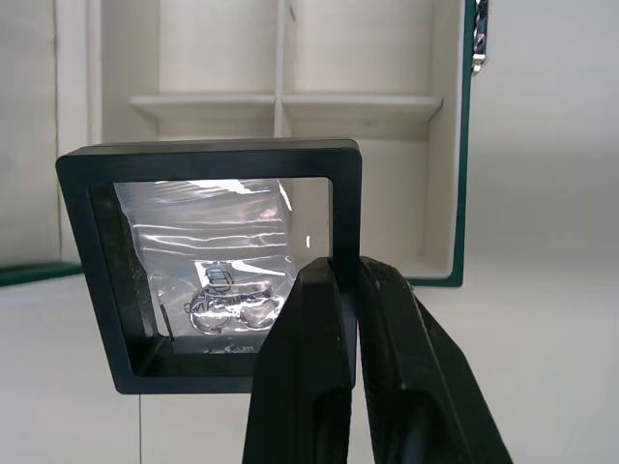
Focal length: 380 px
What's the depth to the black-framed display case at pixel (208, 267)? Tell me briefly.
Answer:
The camera is 10.9 centimeters from the black-framed display case at pixel (208, 267).
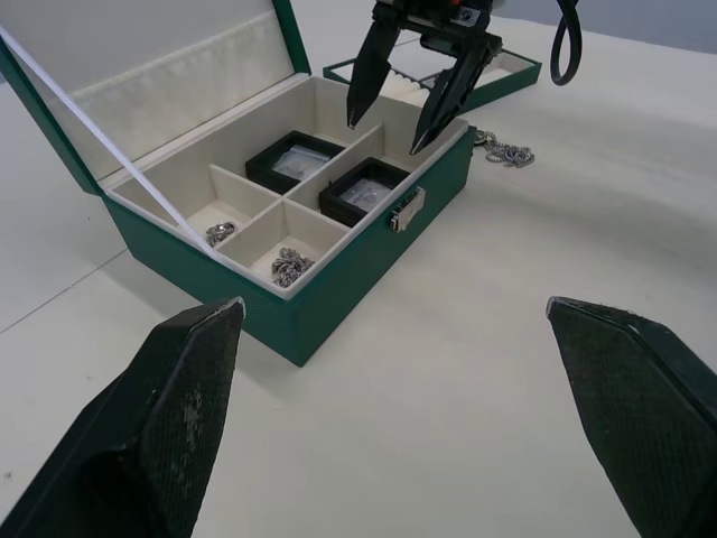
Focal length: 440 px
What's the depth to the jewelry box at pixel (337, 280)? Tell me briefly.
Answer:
The camera is 25.5 centimeters from the jewelry box at pixel (337, 280).
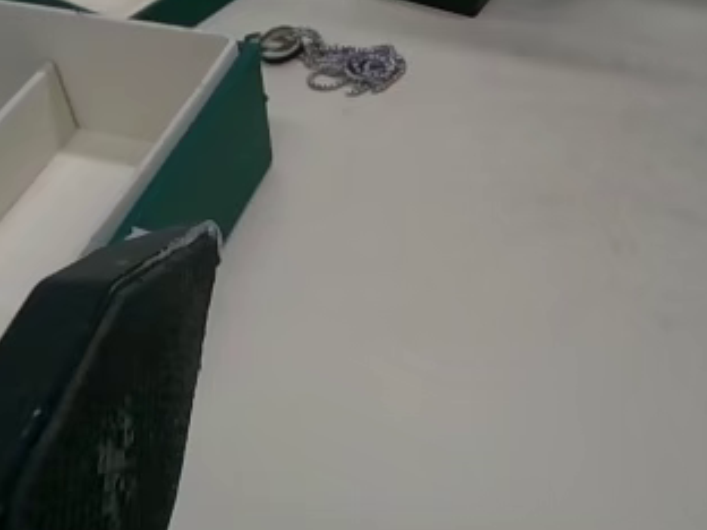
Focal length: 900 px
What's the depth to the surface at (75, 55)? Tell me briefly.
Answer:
The camera is 34.4 centimeters from the surface at (75, 55).
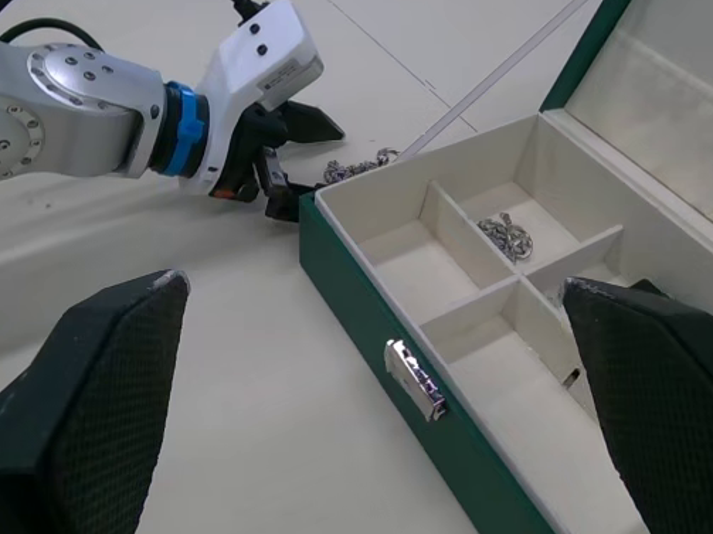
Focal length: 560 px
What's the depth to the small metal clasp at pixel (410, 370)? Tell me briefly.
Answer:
The camera is 23.2 centimeters from the small metal clasp at pixel (410, 370).
